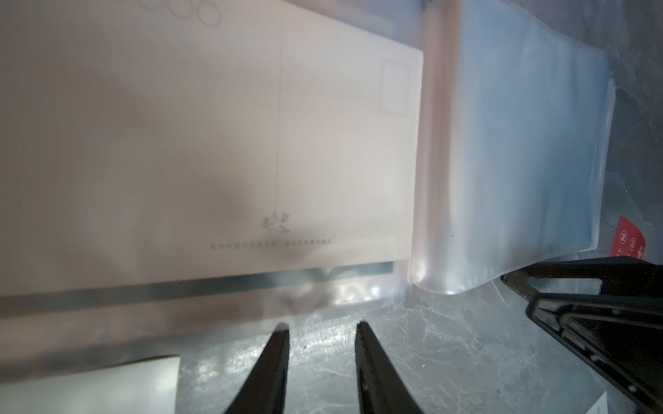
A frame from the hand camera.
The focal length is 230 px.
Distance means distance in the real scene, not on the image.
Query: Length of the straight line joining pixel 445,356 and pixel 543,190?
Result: 12.7cm.
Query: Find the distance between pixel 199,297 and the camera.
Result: 9.8cm.
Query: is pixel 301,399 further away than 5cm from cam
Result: Yes.
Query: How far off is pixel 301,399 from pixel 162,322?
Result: 7.8cm.
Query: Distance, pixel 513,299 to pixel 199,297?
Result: 22.9cm.
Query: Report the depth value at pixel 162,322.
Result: 9.3cm.
